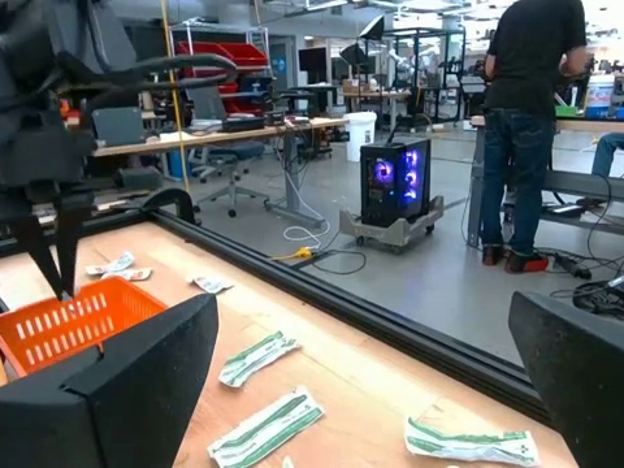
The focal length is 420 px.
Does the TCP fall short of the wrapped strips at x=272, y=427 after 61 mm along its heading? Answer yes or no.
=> yes
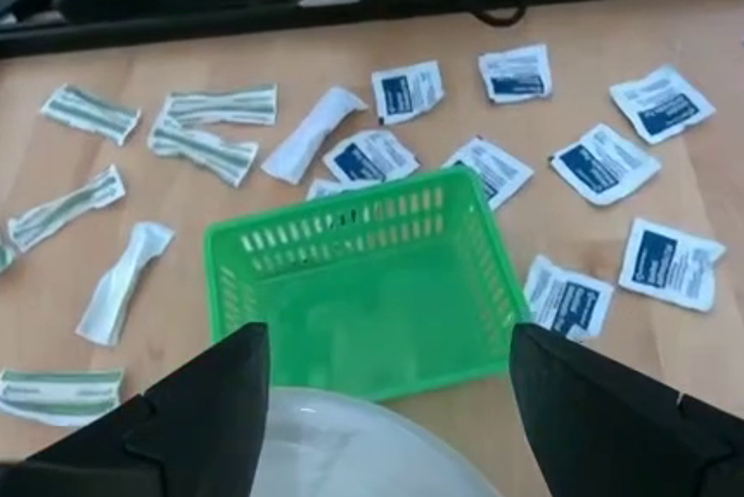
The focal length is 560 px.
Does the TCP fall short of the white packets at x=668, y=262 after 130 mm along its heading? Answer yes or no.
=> yes
